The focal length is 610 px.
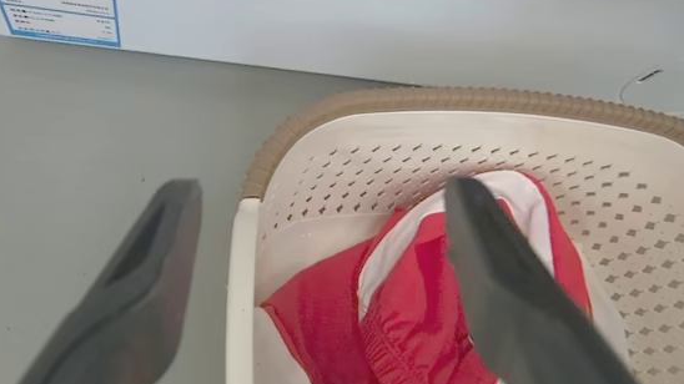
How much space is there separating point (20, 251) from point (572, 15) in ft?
1.191

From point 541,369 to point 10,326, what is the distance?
36.9 centimetres

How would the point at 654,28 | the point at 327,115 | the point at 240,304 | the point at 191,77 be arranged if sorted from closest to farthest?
1. the point at 240,304
2. the point at 327,115
3. the point at 654,28
4. the point at 191,77

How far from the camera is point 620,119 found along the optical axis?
350mm

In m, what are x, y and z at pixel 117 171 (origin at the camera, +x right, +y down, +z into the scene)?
(-0.149, -0.014, 0.403)

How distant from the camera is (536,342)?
3.02 inches

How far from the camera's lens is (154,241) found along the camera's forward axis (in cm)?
9.3

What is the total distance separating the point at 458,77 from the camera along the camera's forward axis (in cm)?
43.6

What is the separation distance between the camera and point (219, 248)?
1.325 feet

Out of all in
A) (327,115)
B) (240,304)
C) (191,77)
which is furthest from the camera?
(191,77)

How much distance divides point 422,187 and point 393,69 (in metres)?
0.089

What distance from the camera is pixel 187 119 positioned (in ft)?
1.388

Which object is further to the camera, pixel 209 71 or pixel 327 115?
pixel 209 71

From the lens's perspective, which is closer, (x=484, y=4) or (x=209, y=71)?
(x=484, y=4)

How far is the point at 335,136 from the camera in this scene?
12.67 inches

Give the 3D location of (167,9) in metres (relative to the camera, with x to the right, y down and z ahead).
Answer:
(-0.108, -0.113, 0.363)

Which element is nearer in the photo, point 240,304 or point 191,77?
point 240,304

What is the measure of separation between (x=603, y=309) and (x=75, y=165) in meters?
0.366

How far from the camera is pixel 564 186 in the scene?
40.4 centimetres

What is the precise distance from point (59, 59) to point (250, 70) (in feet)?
0.435

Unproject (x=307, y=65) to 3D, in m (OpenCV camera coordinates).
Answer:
(-0.025, -0.091, 0.427)

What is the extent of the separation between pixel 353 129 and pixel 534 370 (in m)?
0.252

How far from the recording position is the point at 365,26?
1.222 feet
